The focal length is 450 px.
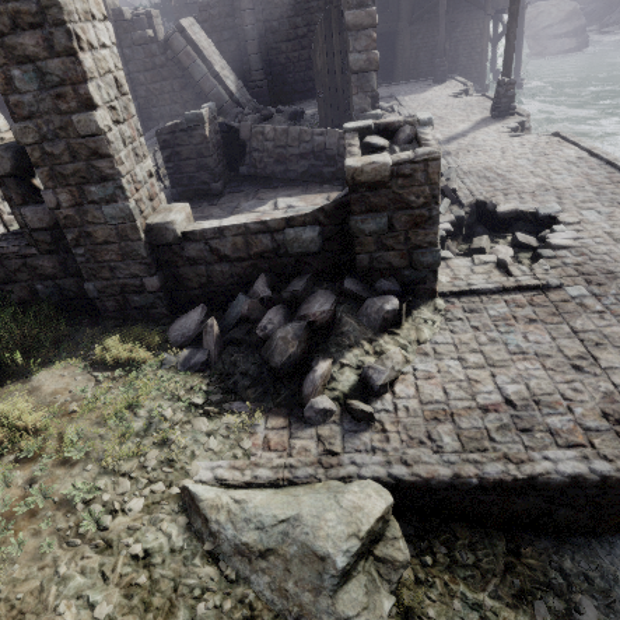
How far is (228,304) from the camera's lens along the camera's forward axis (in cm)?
759

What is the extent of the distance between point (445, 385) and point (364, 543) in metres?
2.60

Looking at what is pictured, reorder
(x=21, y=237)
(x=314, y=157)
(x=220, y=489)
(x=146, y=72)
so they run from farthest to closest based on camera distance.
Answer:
(x=146, y=72), (x=314, y=157), (x=21, y=237), (x=220, y=489)

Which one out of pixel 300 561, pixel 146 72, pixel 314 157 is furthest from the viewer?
pixel 146 72

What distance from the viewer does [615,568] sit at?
16.2ft

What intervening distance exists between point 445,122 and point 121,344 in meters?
16.0

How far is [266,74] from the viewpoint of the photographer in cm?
2318

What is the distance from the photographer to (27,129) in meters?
6.27

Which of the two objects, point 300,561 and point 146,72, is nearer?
point 300,561

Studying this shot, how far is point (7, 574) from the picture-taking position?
4.01 metres

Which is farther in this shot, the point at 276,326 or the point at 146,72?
the point at 146,72

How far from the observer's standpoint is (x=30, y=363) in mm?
6857

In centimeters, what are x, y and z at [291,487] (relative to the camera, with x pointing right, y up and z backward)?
(-21, -195, -486)

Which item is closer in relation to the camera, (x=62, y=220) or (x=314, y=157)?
(x=62, y=220)

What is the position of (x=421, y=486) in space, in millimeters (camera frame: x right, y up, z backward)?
(1180, -1886, -4823)

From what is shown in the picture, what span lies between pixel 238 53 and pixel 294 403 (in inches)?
881

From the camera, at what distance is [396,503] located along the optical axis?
5.01m

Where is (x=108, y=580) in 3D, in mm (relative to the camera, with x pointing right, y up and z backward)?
(-1887, -2523, -4015)

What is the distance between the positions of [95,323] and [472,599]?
7009 mm

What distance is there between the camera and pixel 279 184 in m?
12.2

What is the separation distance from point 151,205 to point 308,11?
62.7 ft

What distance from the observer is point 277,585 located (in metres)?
4.00

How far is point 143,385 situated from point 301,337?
232 cm
